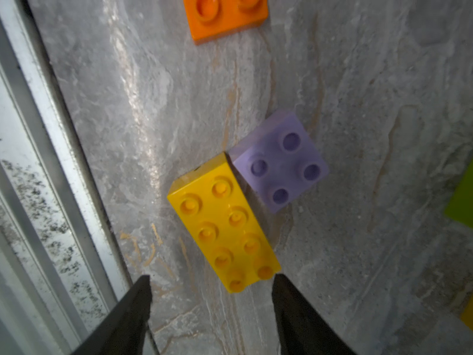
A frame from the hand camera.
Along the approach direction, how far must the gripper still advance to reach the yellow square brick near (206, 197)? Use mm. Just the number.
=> 15
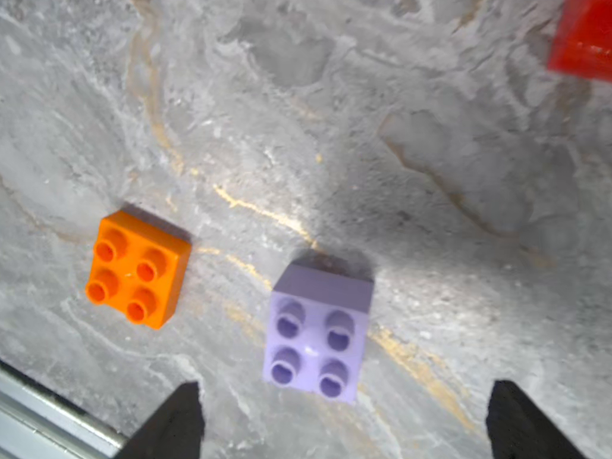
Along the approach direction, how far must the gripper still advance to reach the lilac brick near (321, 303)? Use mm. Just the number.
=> 34
